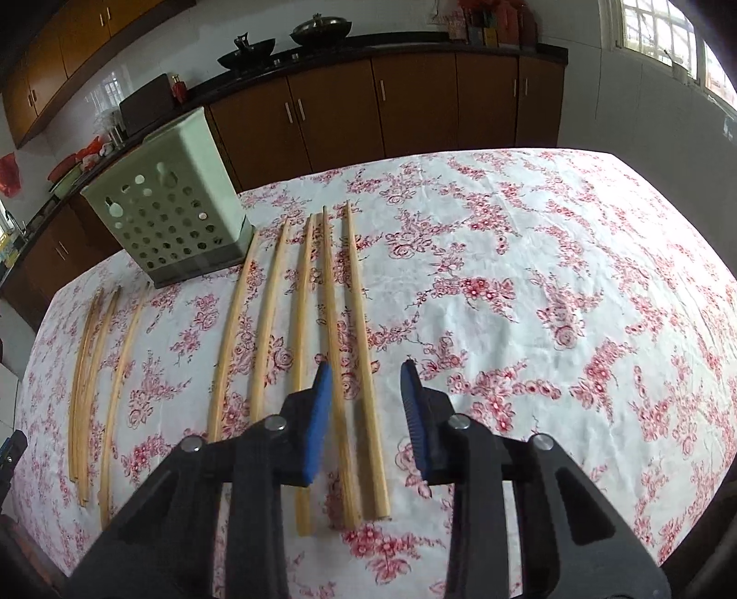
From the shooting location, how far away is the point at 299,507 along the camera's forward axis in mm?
117

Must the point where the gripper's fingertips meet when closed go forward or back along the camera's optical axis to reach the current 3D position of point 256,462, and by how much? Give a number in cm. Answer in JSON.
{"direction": "back", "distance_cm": 6.9}

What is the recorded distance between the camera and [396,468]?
128 mm

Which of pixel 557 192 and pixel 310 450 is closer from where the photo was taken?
pixel 310 450

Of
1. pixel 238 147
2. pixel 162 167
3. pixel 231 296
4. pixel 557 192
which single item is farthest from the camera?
pixel 238 147

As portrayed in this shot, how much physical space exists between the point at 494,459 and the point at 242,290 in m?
0.216

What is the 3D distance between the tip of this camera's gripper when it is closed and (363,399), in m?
0.032

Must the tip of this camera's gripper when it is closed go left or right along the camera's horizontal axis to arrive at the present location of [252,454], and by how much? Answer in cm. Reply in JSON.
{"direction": "left", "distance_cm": 3.2}

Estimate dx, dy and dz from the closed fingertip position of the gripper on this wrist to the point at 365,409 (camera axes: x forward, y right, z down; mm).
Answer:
(18, -2, 23)

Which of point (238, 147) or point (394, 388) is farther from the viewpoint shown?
point (238, 147)

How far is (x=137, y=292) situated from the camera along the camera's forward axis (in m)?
0.254

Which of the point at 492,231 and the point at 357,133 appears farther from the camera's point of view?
the point at 357,133

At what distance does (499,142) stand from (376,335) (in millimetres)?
1644

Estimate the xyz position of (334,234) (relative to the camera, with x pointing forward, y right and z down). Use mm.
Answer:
(252, -30, -60)

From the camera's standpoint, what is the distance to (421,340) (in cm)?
17.3

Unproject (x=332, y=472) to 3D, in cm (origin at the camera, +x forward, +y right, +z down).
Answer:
(13.0, -1.8, 9.1)

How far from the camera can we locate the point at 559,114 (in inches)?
45.39

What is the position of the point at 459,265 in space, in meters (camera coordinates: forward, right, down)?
(0.209, 0.071, -0.028)

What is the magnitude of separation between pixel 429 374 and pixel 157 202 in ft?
0.805

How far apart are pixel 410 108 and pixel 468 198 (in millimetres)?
1199

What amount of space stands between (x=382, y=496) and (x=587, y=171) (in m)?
0.470

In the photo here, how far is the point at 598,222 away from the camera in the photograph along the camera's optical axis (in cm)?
22.3

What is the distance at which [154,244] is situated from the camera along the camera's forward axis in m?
0.209

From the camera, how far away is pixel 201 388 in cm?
17.0

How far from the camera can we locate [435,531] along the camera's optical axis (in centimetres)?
10.3

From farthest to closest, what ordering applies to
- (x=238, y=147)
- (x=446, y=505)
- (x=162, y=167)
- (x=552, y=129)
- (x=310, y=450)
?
(x=552, y=129) > (x=238, y=147) > (x=162, y=167) > (x=446, y=505) > (x=310, y=450)

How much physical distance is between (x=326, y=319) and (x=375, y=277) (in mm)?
50
